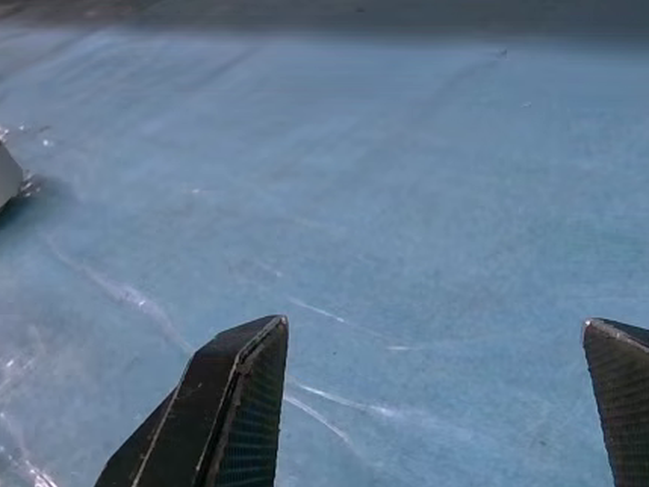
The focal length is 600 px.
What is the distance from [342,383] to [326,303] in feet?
0.13

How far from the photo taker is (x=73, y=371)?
0.735ft

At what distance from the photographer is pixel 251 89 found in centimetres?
41.3

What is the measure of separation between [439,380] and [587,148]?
13.4 centimetres

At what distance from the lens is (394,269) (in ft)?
0.72

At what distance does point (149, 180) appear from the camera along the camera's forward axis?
34.0 cm

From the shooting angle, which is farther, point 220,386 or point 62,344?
point 62,344

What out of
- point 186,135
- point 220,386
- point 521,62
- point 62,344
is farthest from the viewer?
point 186,135

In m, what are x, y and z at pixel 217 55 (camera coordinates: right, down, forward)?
(-0.085, -0.151, 0.496)

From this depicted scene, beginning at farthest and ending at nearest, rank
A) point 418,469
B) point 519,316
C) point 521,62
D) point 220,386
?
point 521,62 → point 519,316 → point 418,469 → point 220,386

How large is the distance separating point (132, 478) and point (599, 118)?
0.26 m

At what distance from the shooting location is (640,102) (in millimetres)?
266

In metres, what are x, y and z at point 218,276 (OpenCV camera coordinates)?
(-0.043, 0.014, 0.247)

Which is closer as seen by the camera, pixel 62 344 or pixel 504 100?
pixel 62 344

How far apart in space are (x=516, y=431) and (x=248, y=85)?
32.6 cm

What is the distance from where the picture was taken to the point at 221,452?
0.07 m

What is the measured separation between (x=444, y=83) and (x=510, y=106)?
53 millimetres

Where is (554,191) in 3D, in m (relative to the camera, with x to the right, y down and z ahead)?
(0.091, -0.020, 0.230)

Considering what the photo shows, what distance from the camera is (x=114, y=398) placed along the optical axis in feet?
0.68

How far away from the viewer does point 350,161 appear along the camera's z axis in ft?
0.97

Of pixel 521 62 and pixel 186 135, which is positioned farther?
pixel 186 135

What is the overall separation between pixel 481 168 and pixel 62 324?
187 millimetres

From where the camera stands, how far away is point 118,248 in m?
0.29
